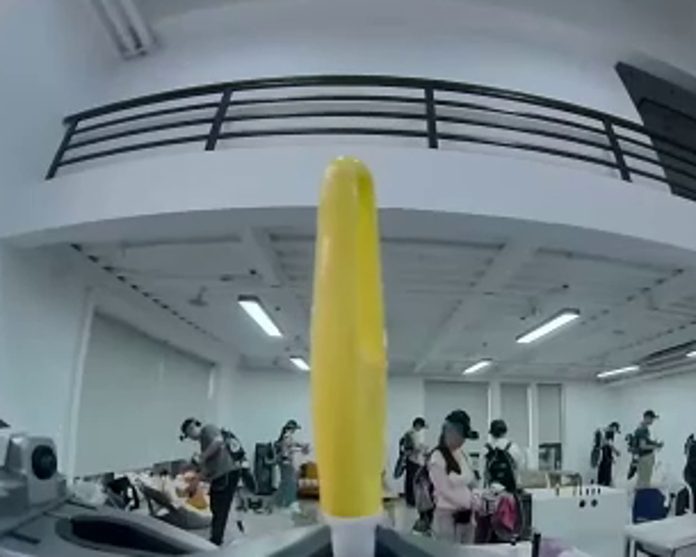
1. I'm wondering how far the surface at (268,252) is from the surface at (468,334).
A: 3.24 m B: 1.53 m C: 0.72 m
A
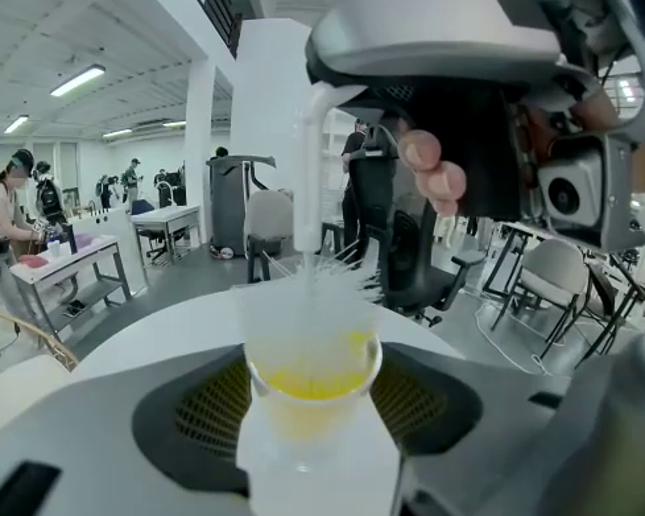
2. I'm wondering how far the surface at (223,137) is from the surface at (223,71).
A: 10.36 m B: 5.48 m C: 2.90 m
C
